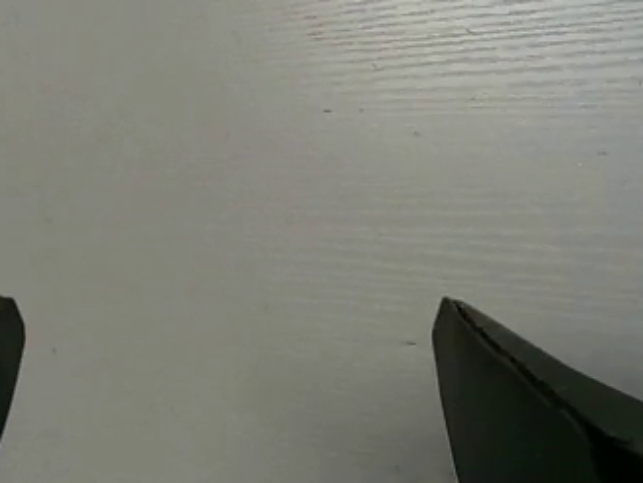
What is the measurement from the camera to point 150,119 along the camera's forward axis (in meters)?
0.334

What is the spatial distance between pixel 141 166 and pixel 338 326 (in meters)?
0.112

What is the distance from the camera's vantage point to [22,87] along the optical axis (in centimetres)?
35.4

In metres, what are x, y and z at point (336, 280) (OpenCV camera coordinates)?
(0.005, 0.016, 0.312)

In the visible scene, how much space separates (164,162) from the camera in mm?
333

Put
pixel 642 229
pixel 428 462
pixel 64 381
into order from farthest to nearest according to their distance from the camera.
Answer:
pixel 64 381 → pixel 428 462 → pixel 642 229

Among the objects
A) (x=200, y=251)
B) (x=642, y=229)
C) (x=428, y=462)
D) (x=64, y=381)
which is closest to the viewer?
(x=642, y=229)

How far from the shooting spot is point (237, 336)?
1.077ft

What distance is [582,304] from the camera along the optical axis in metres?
0.283

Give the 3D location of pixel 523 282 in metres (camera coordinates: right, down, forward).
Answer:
(0.073, 0.015, 0.289)

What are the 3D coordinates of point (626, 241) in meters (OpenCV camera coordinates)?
(0.105, 0.000, 0.277)

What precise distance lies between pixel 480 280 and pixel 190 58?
151 millimetres

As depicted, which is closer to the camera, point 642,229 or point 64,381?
point 642,229

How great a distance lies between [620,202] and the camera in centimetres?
27.7

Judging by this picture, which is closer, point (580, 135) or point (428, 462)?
point (580, 135)

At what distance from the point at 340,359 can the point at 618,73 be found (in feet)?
0.484

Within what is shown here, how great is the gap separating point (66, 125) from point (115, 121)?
1.07 inches

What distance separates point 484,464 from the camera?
12.3cm

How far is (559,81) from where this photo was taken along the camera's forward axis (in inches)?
11.02

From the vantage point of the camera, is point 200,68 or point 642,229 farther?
point 200,68

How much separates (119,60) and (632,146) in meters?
0.212

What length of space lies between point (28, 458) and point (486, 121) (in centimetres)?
26.7

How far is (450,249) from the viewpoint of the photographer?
29.7 cm
